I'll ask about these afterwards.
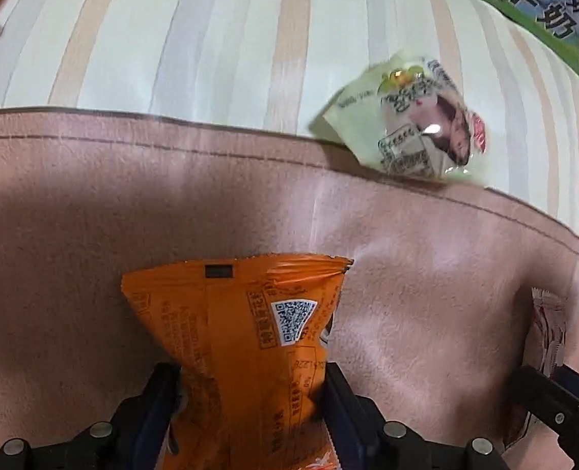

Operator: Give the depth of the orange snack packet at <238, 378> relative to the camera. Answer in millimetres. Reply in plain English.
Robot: The depth of the orange snack packet at <238, 378> is 88mm.
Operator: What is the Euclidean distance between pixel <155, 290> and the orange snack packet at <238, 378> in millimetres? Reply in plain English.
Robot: The real-world distance between pixel <155, 290> and the orange snack packet at <238, 378> is approximately 38mm.
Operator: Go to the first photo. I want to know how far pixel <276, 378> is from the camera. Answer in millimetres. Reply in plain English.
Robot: Pixel <276, 378> sits 90mm from the camera.
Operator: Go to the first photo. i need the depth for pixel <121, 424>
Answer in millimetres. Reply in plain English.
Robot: The distance between the camera and pixel <121, 424> comes out to 65mm.
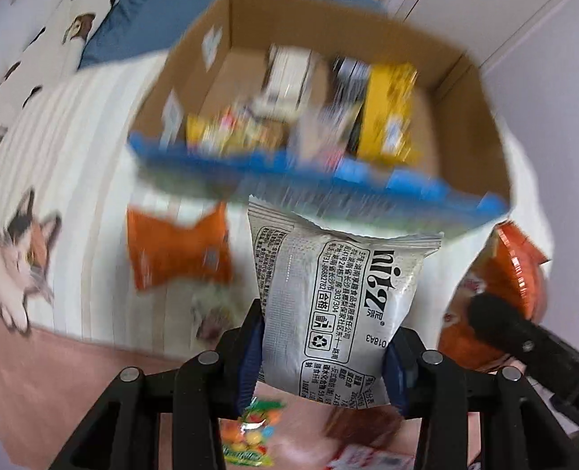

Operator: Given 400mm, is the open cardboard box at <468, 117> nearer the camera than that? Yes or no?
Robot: yes
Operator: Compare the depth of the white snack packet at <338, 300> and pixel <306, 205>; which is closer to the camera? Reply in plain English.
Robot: Of pixel <306, 205> and the white snack packet at <338, 300>, the one nearer the lens is the white snack packet at <338, 300>.
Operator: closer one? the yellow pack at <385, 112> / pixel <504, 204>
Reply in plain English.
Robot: Between the yellow pack at <385, 112> and pixel <504, 204>, the one more in the foreground is pixel <504, 204>.
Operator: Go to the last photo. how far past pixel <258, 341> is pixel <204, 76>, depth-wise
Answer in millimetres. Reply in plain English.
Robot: From the camera, pixel <204, 76> is more distant than pixel <258, 341> by 185mm.
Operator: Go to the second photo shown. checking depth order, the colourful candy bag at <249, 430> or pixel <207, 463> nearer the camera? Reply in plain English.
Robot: Of the colourful candy bag at <249, 430> and pixel <207, 463>, the lower depth value goes to pixel <207, 463>.
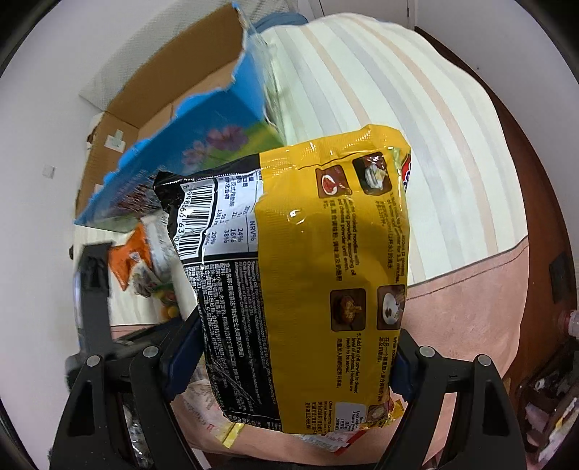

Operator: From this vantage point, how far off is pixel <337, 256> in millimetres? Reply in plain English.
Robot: The camera sees pixel <337, 256> at a depth of 73mm.
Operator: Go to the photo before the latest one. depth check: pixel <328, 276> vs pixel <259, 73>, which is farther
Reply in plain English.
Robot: Out of pixel <328, 276> and pixel <259, 73>, the one further from the camera is pixel <259, 73>.
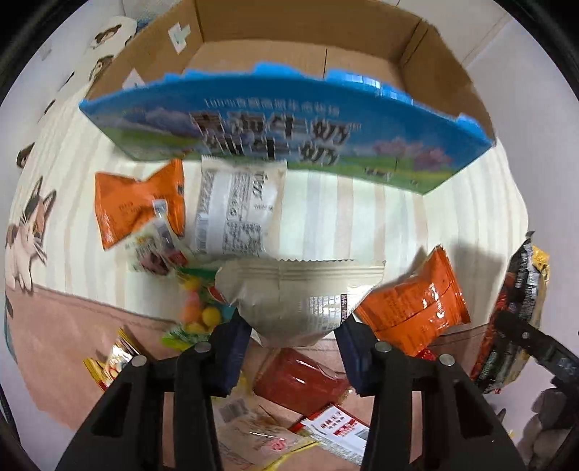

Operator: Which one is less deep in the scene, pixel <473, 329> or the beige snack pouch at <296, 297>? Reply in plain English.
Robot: For pixel <473, 329> versus the beige snack pouch at <296, 297>, closer to the camera is the beige snack pouch at <296, 297>.
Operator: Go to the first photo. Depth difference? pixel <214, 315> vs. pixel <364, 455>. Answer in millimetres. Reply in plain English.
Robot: Pixel <214, 315> is more remote from the camera than pixel <364, 455> by 26mm.
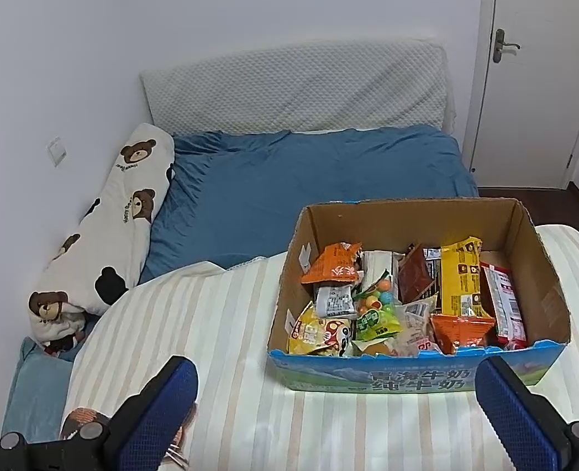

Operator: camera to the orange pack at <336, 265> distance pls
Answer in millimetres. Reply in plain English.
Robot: The orange pack at <336, 265> appears at a camera distance of 483mm.
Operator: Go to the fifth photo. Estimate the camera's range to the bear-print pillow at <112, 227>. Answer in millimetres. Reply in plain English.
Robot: By my estimate, the bear-print pillow at <112, 227> is 1260mm from the camera.
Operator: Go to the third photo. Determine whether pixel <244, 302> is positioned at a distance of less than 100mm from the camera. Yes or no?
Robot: yes
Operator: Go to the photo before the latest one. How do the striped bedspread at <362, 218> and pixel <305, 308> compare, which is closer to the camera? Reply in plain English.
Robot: Between the striped bedspread at <362, 218> and pixel <305, 308>, the one that comes first in depth is pixel <305, 308>.
